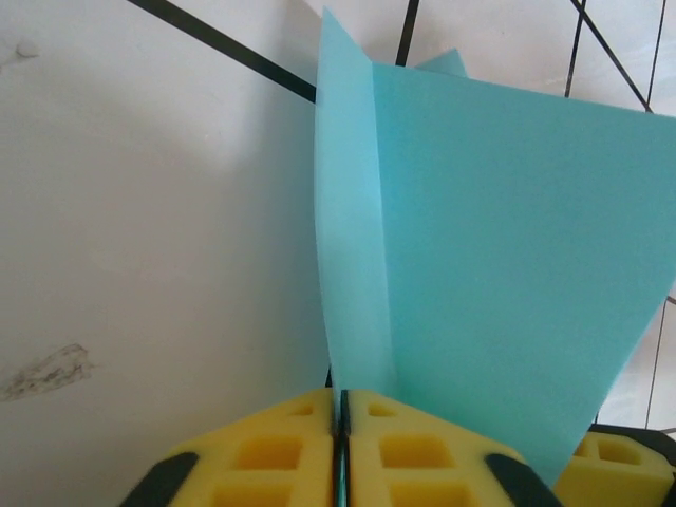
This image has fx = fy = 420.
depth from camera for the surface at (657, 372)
304 mm
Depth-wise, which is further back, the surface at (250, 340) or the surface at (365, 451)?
the surface at (250, 340)
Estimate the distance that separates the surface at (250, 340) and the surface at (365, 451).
41 mm
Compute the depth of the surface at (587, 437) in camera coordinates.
125 mm
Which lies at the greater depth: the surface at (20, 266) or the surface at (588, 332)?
the surface at (588, 332)
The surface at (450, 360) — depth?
116 mm
